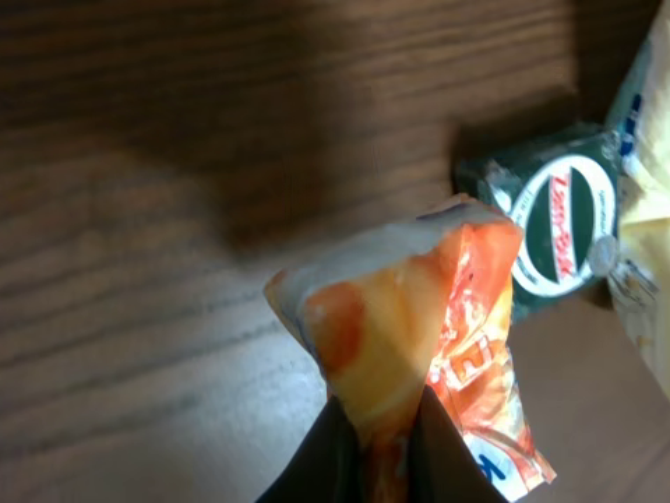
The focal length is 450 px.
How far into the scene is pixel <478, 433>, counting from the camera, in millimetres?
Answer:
Pixel <478, 433> sits 99 millimetres from the camera.
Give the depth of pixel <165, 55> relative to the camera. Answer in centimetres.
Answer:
In camera coordinates, pixel <165, 55> has a depth of 13.4 centimetres.
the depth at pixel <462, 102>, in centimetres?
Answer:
Pixel <462, 102> lies at roughly 16.8 centimetres from the camera.
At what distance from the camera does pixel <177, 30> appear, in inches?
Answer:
The distance between the lens and pixel <177, 30> is 5.2 inches.
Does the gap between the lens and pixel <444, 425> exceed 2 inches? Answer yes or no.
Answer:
Yes
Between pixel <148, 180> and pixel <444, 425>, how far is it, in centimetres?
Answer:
Pixel <444, 425> and pixel <148, 180> are 11.3 centimetres apart.
